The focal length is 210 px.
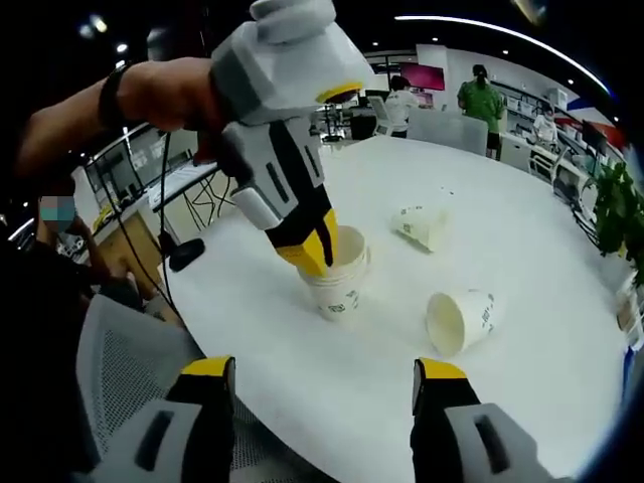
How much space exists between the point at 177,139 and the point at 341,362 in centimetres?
659.0

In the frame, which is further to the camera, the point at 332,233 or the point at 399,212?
the point at 399,212

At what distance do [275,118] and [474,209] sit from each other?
1.593ft

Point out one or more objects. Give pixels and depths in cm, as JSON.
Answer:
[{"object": "top cup", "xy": [346, 250], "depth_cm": 22.2}]

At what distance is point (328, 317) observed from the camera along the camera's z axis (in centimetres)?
25.8

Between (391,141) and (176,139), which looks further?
(176,139)

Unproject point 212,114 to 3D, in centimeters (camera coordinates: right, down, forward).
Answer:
(-6.3, -8.1, 8.7)

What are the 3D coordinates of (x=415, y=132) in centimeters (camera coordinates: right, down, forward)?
(48.3, -66.0, 89.3)

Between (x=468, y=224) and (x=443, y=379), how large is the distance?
398mm

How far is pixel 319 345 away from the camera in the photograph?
0.237 metres

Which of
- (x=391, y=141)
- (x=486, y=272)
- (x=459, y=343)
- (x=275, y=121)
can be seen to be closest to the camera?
(x=275, y=121)

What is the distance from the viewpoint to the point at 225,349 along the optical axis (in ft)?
0.802

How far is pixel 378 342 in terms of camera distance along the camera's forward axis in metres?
0.229

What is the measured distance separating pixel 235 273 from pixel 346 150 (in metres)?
0.731

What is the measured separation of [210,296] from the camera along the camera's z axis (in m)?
0.320

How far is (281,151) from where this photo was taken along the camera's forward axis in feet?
0.442

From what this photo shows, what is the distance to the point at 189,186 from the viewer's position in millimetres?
396

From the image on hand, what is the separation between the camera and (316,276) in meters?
0.193
